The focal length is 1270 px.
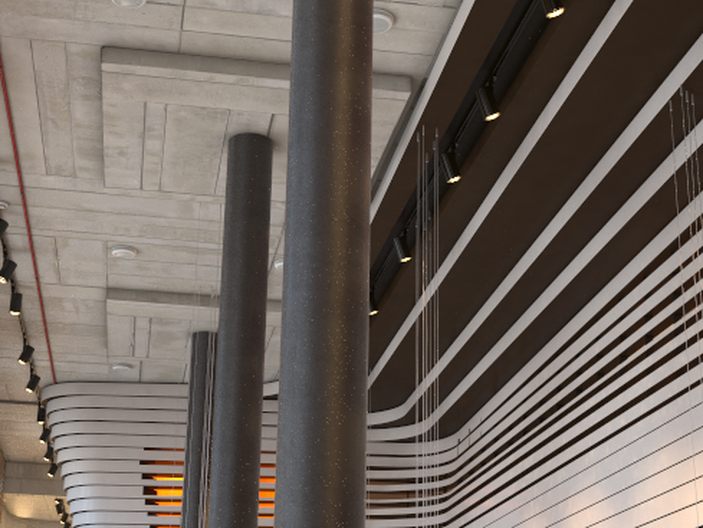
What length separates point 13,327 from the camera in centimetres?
1576

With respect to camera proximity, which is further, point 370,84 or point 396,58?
point 396,58

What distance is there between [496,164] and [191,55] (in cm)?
280

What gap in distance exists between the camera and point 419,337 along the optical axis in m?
14.6

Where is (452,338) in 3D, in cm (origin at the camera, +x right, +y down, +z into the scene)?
(116, 87, 1466)

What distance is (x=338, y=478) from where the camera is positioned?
198 inches

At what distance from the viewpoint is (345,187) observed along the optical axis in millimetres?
5474

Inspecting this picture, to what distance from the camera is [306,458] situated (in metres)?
5.04

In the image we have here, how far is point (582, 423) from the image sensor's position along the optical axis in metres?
12.0

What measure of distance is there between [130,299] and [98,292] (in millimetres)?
431

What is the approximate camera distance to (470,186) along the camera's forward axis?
1117cm

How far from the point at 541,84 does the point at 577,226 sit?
1.94 metres

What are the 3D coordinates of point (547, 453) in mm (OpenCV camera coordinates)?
(1991, 1939, 12907)

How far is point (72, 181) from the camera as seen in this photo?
11.7 meters

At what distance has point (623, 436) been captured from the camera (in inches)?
431

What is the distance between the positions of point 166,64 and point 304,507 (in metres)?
5.25

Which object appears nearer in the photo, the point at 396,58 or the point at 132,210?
the point at 396,58

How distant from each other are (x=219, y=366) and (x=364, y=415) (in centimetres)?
468

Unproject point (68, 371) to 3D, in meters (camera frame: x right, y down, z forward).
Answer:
(-3.98, 1.52, 17.62)

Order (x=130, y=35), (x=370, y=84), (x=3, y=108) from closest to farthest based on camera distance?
(x=370, y=84) → (x=130, y=35) → (x=3, y=108)

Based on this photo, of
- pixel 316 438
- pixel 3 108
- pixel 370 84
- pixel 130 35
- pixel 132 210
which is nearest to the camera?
pixel 316 438

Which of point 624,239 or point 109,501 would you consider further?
point 109,501

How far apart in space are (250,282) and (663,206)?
10.9ft
